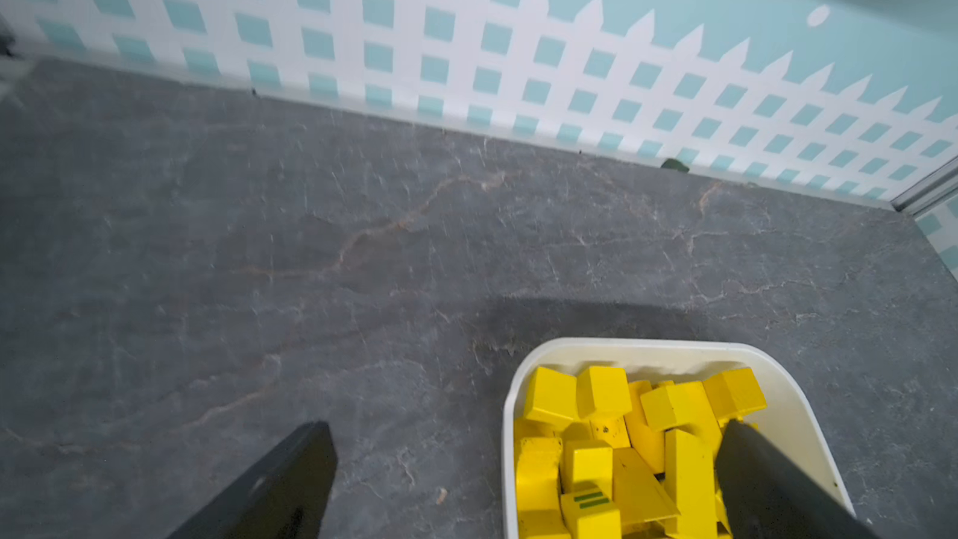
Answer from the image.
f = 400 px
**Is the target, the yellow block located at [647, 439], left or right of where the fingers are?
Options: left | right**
right

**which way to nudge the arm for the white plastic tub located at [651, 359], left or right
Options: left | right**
right

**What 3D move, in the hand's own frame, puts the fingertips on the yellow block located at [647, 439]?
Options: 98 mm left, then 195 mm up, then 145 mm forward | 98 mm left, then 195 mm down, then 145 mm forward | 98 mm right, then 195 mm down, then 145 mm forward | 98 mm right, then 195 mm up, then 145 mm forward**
98 mm right, then 195 mm down, then 145 mm forward

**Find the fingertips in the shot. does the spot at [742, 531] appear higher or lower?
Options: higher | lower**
lower

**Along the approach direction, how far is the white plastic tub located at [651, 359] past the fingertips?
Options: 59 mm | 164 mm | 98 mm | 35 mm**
164 mm

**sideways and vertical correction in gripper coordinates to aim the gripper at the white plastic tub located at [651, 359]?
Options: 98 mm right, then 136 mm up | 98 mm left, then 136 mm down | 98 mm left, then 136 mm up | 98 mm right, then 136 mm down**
98 mm right, then 136 mm down

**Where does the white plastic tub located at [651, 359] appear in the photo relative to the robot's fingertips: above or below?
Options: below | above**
above

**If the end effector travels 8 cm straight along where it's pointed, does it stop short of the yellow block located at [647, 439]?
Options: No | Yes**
Yes

